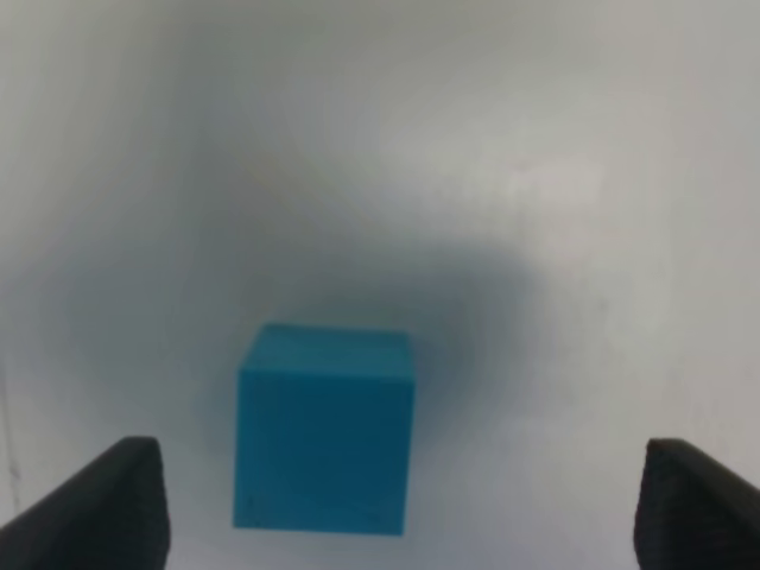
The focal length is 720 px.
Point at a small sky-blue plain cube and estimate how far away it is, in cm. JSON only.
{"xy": [325, 394], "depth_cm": 16.4}
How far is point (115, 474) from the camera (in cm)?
10.0
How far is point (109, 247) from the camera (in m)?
0.19
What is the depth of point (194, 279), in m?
0.19
